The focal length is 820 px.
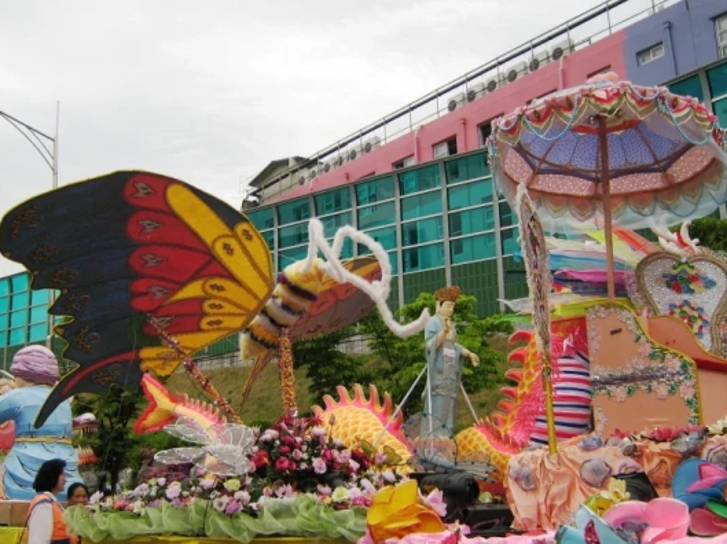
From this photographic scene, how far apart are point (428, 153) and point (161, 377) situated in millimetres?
21241

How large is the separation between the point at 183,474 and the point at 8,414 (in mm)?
2995

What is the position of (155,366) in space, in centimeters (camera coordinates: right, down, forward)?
(-270, 123, 1061)

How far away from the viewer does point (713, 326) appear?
9.37 metres

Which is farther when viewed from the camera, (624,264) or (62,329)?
(624,264)

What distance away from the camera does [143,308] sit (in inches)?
376

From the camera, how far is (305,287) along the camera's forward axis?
37.2 ft

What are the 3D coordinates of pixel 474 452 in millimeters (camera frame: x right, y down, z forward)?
(1226, 1991, 9005)

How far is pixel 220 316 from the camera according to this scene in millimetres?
10102

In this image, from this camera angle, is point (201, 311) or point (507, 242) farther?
point (507, 242)

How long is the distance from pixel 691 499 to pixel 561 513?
2483 millimetres

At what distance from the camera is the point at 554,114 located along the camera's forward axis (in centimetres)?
858

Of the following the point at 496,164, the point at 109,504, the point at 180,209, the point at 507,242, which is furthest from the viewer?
the point at 507,242

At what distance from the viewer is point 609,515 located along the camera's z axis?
3402 mm

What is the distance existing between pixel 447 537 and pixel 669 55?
23.1 m

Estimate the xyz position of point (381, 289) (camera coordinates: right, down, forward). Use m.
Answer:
(0.21, 0.20, 9.51)

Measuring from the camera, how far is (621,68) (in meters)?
25.4

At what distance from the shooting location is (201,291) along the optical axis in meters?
9.56

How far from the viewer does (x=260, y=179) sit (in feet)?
135

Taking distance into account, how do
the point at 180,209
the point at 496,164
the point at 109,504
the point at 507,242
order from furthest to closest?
the point at 507,242, the point at 496,164, the point at 180,209, the point at 109,504

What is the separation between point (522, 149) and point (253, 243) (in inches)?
150

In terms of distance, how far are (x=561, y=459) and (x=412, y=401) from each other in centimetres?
1260

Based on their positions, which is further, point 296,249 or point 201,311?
point 296,249
